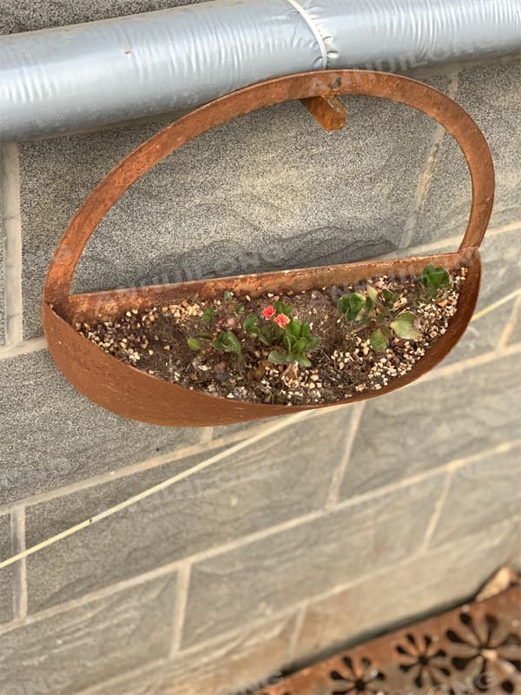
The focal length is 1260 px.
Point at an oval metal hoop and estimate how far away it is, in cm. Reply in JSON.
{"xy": [259, 101], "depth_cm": 101.3}
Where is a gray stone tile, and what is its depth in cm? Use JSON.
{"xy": [228, 198], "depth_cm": 114.5}
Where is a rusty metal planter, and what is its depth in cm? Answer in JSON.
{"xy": [111, 303], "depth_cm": 112.0}
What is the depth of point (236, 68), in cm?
100.0
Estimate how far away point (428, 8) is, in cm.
104.7
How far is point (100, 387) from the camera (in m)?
1.111
